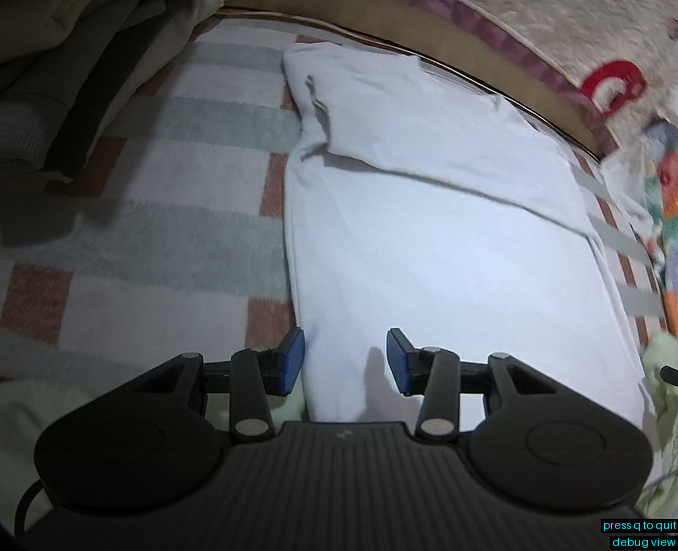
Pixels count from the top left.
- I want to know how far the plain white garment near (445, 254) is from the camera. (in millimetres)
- 263 millimeters
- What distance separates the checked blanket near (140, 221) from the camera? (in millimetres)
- 196 millimeters
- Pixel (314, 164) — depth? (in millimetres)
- 261 millimeters
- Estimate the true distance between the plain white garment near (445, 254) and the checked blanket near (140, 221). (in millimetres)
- 246 millimeters
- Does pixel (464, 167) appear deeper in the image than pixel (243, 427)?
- yes
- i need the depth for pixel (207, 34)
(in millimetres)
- 320 millimeters
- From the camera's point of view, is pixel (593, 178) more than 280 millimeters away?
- yes
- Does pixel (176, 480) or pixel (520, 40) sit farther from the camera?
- pixel (520, 40)
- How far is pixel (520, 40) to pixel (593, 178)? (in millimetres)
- 346 millimeters
